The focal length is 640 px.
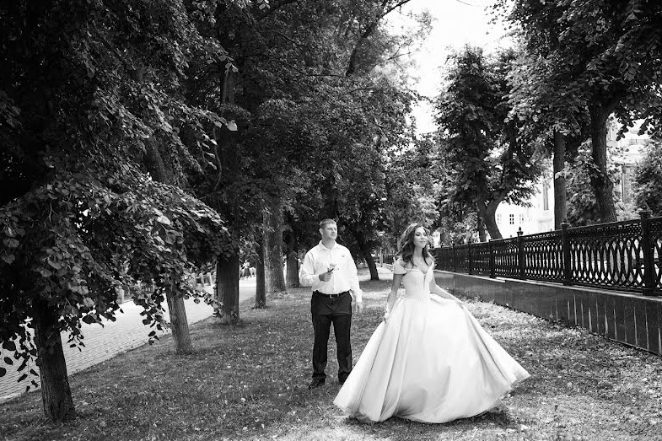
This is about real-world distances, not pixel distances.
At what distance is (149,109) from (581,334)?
8.02m

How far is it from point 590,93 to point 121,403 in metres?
16.5

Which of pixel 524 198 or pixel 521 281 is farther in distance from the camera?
pixel 524 198

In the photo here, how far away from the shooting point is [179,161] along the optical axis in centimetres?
822

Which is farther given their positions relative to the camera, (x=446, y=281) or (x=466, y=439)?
(x=446, y=281)

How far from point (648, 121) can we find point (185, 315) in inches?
460

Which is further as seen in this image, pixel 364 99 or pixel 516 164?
pixel 516 164

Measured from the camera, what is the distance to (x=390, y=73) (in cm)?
3166

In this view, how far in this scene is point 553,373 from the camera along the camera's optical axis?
8.13m

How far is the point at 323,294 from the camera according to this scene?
27.4 feet

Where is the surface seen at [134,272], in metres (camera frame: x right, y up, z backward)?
(-1.99, -0.53, -6.50)

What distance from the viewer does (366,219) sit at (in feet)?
132

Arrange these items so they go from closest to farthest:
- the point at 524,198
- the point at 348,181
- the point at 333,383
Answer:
the point at 333,383, the point at 348,181, the point at 524,198

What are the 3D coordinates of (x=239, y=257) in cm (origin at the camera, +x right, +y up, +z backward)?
(-260, -106, -1836)

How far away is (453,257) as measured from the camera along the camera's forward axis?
28.9 m

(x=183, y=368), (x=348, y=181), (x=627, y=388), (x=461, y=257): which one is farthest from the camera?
(x=461, y=257)

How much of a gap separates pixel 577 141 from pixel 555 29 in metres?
9.51

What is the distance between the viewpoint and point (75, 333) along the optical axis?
5.92 meters

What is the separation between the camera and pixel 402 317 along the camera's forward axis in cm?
656

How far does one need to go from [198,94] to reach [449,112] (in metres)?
17.3

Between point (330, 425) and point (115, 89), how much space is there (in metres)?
3.94

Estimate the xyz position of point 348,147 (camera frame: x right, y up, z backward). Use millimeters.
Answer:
(445, 1818, -16038)

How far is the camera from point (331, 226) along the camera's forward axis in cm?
832
